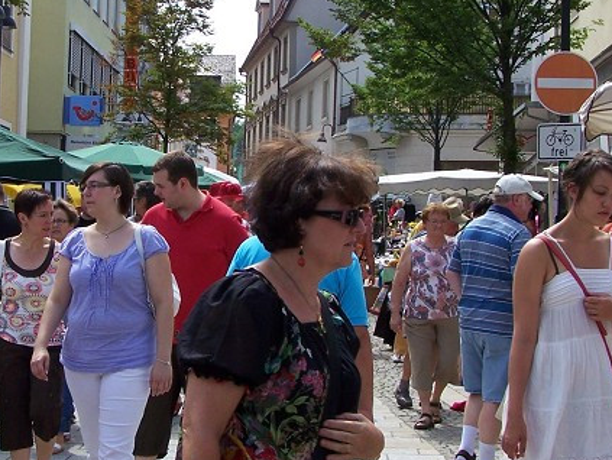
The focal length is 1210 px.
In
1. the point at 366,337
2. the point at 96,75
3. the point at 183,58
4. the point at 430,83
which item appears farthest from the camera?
the point at 96,75

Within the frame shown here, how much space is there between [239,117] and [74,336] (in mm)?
31297

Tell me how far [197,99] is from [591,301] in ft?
102

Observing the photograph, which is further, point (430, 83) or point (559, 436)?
point (430, 83)

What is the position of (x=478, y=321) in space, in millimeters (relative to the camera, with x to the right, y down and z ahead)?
(1110, 595, 7965)

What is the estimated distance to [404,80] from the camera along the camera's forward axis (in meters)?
23.4

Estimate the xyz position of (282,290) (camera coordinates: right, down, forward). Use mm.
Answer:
(-55, 140, 2820)

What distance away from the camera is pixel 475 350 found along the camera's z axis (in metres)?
8.24

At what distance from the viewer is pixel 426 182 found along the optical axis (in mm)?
21408

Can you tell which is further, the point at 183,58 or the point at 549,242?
the point at 183,58

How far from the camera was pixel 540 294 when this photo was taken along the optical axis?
16.0ft

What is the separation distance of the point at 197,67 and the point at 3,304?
28765 mm

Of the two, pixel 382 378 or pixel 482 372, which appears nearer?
pixel 482 372

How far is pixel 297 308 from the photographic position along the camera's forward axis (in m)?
2.83

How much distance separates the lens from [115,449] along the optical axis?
5596 mm

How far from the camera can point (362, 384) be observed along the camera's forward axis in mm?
3079

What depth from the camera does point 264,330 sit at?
2.69 m

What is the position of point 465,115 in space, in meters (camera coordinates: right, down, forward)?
(5.78, -4.21, 44.61)

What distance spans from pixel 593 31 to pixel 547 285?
73.1ft

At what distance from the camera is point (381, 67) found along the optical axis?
90.2ft

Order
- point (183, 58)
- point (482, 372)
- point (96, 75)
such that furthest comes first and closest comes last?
point (96, 75) → point (183, 58) → point (482, 372)

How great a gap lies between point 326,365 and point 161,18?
3320cm

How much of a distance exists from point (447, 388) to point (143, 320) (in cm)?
830
